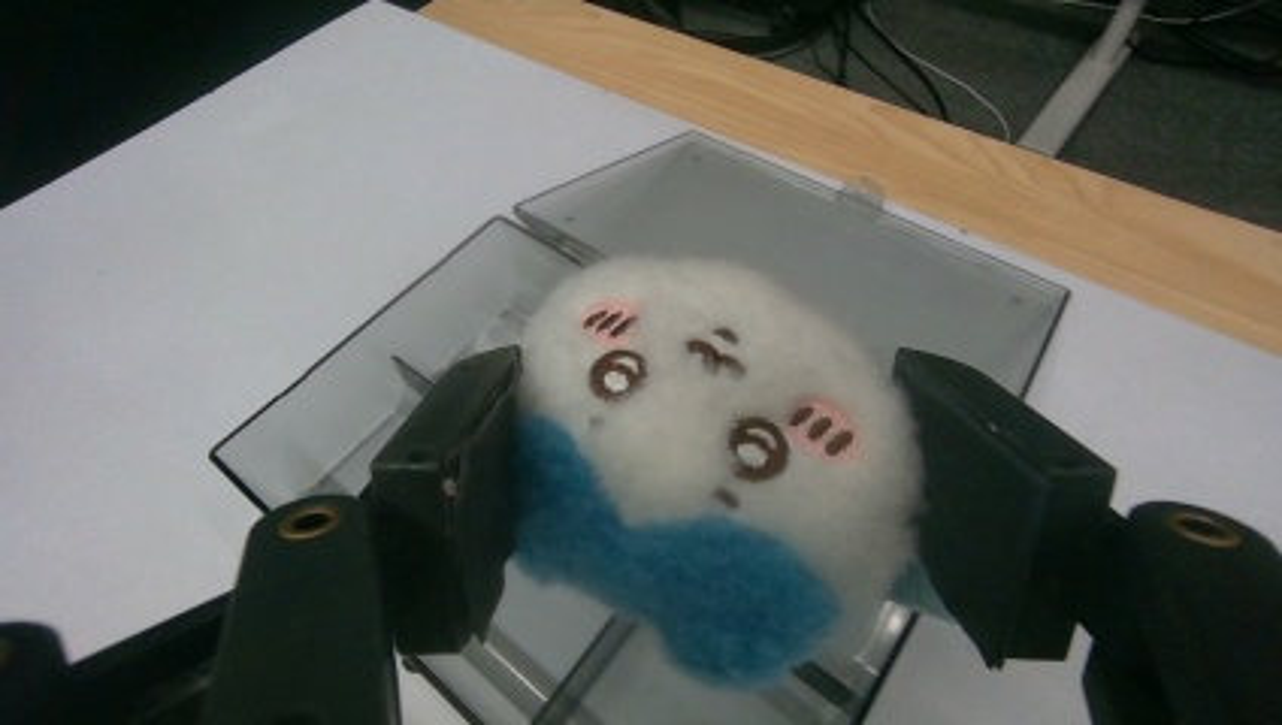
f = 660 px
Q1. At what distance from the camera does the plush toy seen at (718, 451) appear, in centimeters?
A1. Estimated at 7.1 centimeters.

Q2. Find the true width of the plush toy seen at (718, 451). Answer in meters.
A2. 0.052 meters, roughly.

